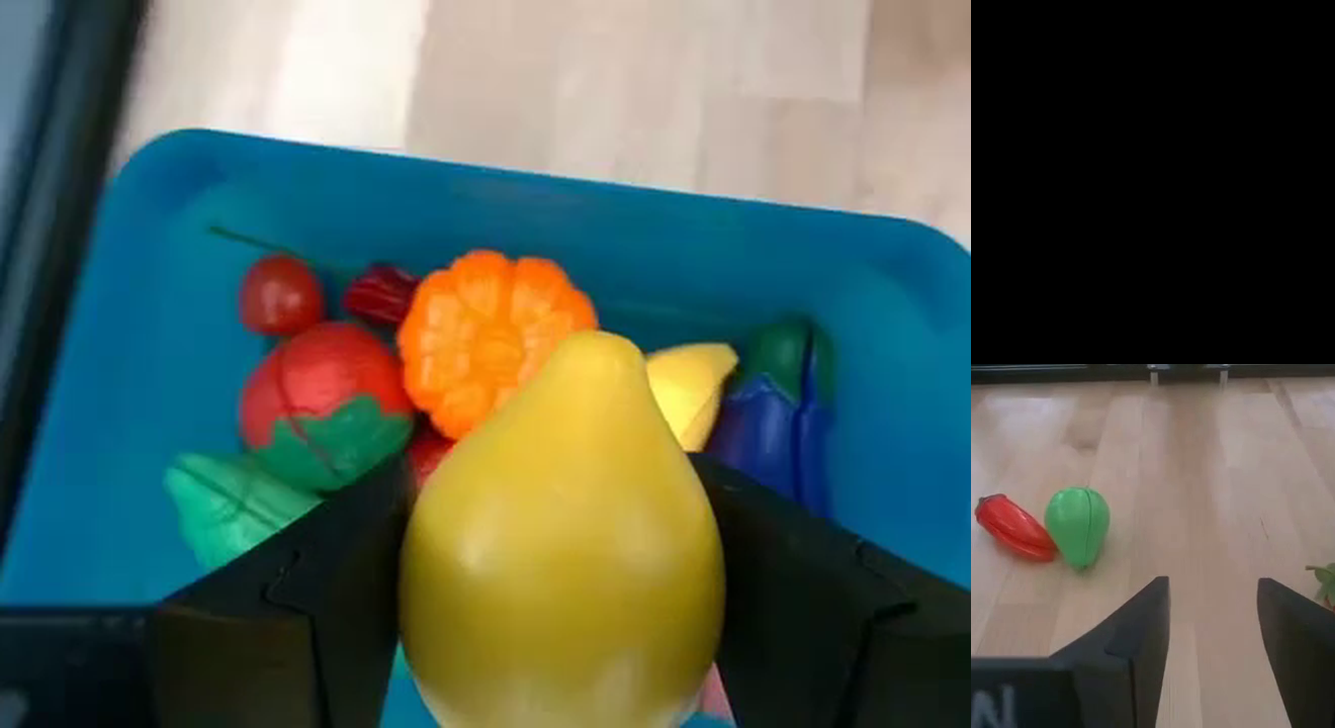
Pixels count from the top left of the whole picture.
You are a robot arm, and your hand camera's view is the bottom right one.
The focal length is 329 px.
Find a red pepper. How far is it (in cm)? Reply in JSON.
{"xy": [1013, 527], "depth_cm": 26.1}
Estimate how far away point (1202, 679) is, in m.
0.198
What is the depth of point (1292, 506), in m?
0.309
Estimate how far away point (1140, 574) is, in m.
0.254
